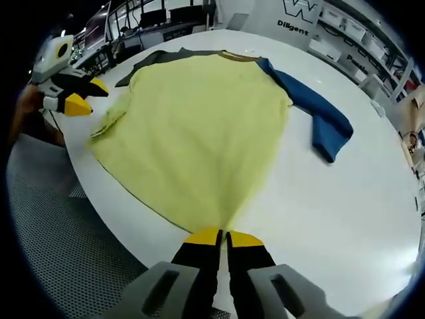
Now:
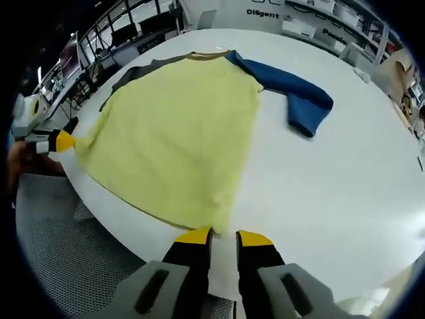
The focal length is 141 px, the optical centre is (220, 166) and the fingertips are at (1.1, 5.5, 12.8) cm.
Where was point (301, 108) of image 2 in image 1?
[325, 131]
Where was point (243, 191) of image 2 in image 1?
[260, 205]
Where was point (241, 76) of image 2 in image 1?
[272, 86]
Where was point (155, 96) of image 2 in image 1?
[181, 86]
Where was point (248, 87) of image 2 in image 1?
[279, 99]
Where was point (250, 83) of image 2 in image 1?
[280, 95]
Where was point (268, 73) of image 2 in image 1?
[298, 89]
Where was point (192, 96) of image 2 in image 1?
[221, 97]
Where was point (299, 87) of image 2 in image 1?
[325, 110]
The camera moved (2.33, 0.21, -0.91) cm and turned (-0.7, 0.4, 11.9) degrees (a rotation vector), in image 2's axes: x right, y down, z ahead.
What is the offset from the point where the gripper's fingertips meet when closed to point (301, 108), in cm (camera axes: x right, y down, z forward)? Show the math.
In image 1: (325, 131)
Lens distortion: too large to triangulate
Depth by eye ≈ 18.8 cm
Right of the camera ≈ 13.4 cm
Down from the camera ≈ -9.6 cm
Offset = (right, down, depth) − fingertips = (13.4, -9.6, 18.8) − (1.1, 5.5, 12.8) = (12.3, -15.1, 6.0) cm
Would the fingertips close on that exact spot? no
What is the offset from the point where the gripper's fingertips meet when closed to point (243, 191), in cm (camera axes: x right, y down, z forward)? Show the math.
In image 1: (260, 205)
Lens distortion: too large to triangulate
Depth by eye ≈ 14.7 cm
Right of the camera = (x − centre x) × depth / focal length = (243 − 220) × 14.7 / 141 = 2.4 cm
Down from the camera = (y − centre y) × depth / focal length = (191 − 166) × 14.7 / 141 = 2.6 cm
Offset = (right, down, depth) − fingertips = (2.4, 2.6, 14.7) − (1.1, 5.5, 12.8) = (1.3, -2.9, 1.9) cm
Would the fingertips close on that exact spot? no
